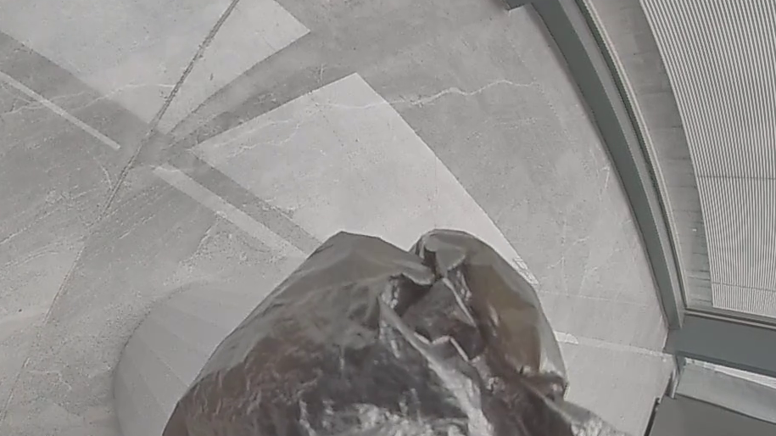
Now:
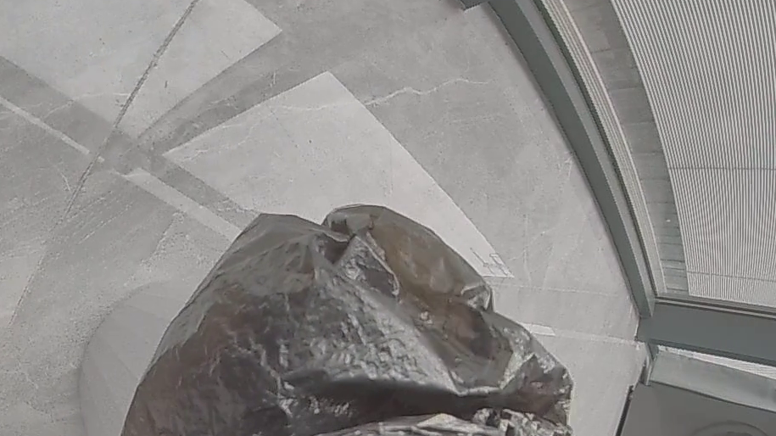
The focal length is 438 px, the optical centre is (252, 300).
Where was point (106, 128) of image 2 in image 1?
[143, 123]
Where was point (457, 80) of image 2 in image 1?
[500, 81]
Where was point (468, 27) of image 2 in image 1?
[512, 28]
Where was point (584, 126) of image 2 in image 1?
[623, 133]
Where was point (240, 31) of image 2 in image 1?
[287, 24]
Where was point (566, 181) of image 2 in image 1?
[603, 188]
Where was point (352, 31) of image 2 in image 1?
[398, 28]
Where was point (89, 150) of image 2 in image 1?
[126, 145]
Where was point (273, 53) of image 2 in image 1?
[319, 47]
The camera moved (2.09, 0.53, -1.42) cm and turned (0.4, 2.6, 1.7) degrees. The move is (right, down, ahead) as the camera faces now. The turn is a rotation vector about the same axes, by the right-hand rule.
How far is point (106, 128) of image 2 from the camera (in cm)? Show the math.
Same point in image 1: (143, 123)
Lens distortion: too large to triangulate
Depth: about 34.8 cm
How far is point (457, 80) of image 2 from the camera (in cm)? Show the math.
Same point in image 1: (500, 81)
Lens distortion: too large to triangulate
Depth: about 58.0 cm
